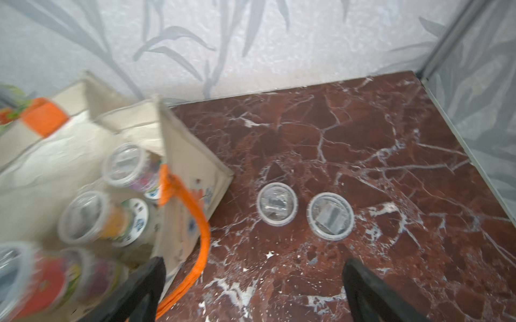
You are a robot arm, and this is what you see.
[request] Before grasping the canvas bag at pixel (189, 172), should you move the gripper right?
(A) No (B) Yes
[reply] (A) No
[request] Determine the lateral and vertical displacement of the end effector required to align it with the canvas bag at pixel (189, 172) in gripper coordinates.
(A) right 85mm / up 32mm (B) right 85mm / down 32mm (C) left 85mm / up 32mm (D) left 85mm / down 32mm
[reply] (D) left 85mm / down 32mm
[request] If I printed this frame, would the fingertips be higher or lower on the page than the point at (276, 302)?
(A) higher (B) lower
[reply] (A) higher
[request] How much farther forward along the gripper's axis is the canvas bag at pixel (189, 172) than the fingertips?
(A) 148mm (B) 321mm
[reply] (A) 148mm
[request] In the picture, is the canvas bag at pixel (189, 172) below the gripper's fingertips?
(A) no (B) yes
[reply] (A) no
